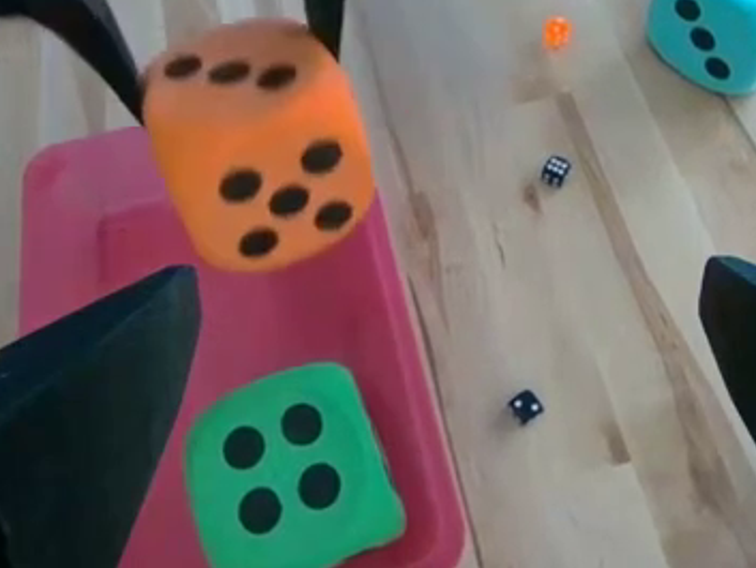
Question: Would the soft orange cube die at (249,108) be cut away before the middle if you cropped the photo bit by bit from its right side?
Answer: no

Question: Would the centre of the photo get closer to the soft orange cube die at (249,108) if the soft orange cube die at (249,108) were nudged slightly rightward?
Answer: yes

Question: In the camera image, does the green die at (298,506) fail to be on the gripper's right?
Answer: yes

